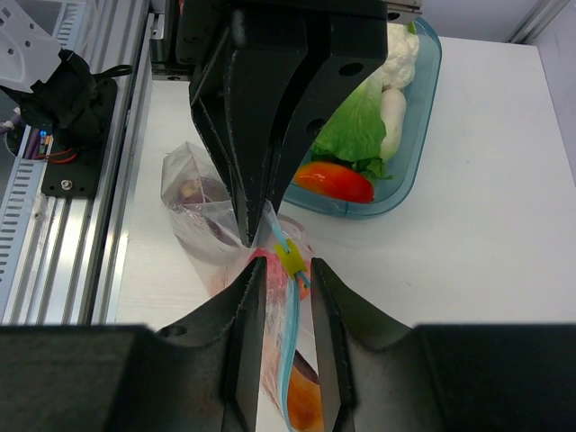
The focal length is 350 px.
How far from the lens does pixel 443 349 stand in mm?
33

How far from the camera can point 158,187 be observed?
50.7cm

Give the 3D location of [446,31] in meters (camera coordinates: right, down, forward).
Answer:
(0.313, -0.380, 0.702)

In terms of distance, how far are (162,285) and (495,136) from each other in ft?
1.920

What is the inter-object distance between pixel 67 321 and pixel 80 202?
0.160 metres

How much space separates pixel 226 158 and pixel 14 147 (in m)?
0.492

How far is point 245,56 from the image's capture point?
9.8 cm

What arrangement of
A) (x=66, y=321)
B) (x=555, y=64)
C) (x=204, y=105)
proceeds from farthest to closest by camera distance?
(x=555, y=64), (x=66, y=321), (x=204, y=105)

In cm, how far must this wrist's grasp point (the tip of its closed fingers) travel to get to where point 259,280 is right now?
2.9

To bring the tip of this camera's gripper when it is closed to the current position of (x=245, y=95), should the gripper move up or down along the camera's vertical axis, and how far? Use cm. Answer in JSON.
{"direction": "up", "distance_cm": 6.0}

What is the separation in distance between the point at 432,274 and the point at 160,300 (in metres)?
0.378

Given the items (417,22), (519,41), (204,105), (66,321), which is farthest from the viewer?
(519,41)

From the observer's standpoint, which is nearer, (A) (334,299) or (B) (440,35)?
(A) (334,299)

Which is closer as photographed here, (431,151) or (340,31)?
(340,31)

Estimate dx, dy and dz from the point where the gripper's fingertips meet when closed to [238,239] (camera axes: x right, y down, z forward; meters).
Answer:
(-0.031, -0.007, 0.068)

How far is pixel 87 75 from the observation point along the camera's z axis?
0.420 metres

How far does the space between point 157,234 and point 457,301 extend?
43.3cm

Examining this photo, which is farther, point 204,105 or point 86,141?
point 86,141

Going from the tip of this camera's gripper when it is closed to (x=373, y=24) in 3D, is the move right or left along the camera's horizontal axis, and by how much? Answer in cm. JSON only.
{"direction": "right", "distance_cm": 2.7}

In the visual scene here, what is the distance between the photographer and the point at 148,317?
1.473 ft

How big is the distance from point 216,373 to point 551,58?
0.835 metres

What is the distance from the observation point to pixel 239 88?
0.368ft

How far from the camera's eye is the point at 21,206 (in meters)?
0.476

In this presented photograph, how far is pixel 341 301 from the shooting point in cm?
9.5

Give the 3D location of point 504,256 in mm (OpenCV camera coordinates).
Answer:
(322, 56, 528)

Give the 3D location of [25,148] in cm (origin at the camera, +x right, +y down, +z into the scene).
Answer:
(-38.5, -10.3, 50.4)

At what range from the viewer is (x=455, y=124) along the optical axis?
599 millimetres
